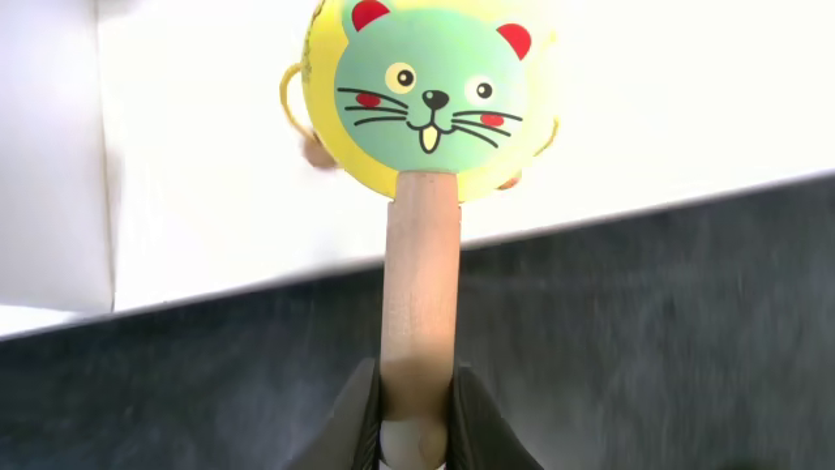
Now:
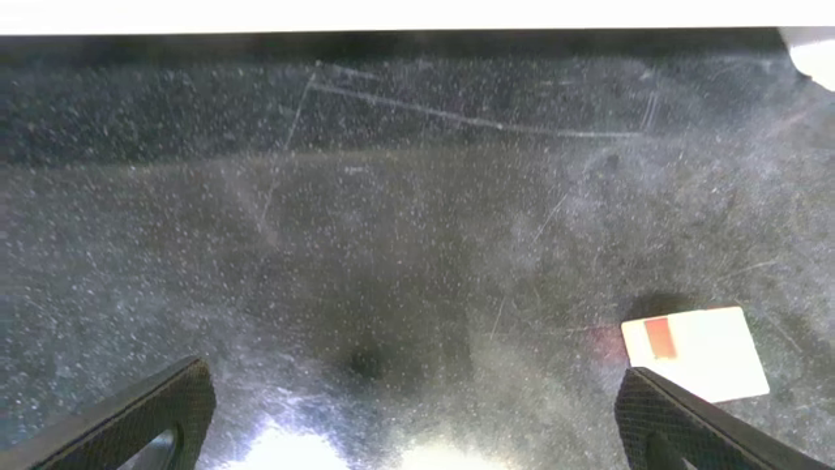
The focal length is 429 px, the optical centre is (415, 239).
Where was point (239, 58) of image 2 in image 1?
hidden
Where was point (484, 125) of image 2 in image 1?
[525, 288]
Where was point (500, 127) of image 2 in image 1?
[543, 286]
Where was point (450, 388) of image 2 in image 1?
out of view
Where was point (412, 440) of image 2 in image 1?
out of view
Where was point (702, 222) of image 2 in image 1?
[768, 369]
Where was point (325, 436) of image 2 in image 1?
out of view
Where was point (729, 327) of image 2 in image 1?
out of view
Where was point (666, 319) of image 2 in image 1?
out of view
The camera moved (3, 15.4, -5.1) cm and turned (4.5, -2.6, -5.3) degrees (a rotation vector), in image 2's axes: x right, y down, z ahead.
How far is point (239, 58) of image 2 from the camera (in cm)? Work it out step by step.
In image 1: hidden, so can't triangulate
Depth by eye ≈ 32.9 cm
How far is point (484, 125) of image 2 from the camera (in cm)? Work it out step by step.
In image 1: (525, 288)
Lens distortion: small
Corrected for the turn = (525, 288) rotated by (-4.5, 2.6, 5.3) degrees = (541, 335)
Parallax in y = 335 - 125 = 210 px
Pixels from centre = 335 - 239 = 96 px
Depth = (focal length * move down - pixels from centre * move ahead) / parallax = (429 * 15.4 - 96 * (-5.1)) / 210 = (6606.6 - (-489.6)) / 210 = 7096.2 / 210 = 33.8 cm
